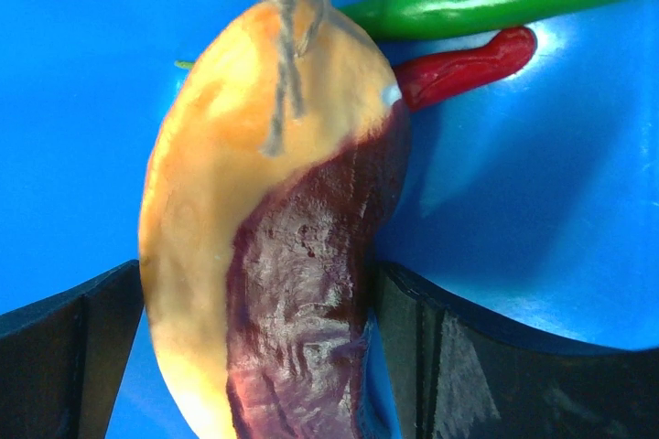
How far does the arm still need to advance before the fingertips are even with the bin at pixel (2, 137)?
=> 2.6 cm
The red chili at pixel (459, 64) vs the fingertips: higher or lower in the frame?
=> higher
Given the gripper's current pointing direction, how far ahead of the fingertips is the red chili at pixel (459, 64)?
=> 1.9 cm
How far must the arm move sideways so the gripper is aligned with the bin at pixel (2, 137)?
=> 8.5 cm to the left
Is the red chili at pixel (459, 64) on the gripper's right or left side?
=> right
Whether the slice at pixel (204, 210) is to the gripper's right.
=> no
